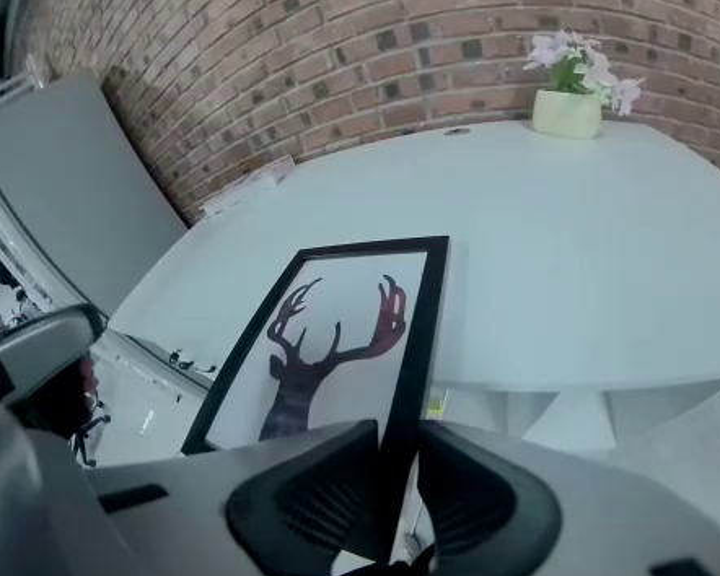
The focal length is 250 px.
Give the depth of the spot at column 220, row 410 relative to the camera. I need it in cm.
The spot at column 220, row 410 sits about 15.3 cm away.
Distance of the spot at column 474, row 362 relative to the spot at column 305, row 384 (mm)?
About 105 mm.
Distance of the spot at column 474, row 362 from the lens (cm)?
Estimated at 13.1 cm.
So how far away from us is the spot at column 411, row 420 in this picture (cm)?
Maybe 11.3 cm.
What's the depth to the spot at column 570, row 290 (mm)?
It's about 134 mm away.
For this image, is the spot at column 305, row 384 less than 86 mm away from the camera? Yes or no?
No
